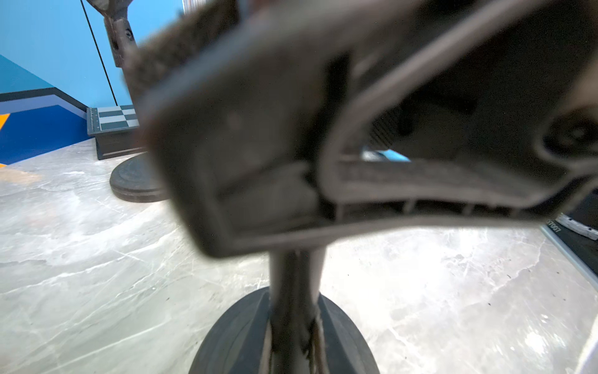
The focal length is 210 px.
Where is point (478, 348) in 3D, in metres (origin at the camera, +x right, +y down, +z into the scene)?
(0.135, 0.112, 0.152)

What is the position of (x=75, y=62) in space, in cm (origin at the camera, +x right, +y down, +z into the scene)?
(-39.5, -20.6, 37.9)

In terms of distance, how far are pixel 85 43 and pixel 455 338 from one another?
2.160ft

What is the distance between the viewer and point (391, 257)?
0.700 feet

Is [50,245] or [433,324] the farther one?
[50,245]

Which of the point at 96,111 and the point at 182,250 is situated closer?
the point at 182,250

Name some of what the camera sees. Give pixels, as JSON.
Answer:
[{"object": "thin black pole", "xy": [296, 279]}]

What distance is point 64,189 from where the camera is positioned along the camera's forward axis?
0.262 m

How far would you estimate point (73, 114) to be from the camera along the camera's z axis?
0.385 meters

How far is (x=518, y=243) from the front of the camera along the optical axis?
24.2cm

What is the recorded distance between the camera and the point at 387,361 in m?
0.142

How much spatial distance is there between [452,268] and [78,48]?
2.136ft

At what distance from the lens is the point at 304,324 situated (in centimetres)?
6.5

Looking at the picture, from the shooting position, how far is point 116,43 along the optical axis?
8.53 inches

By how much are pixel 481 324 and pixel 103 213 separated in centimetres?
37.5

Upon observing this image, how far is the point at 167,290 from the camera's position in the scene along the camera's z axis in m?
0.169

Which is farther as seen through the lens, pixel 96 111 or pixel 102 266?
pixel 96 111

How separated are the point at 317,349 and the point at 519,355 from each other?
0.631 feet
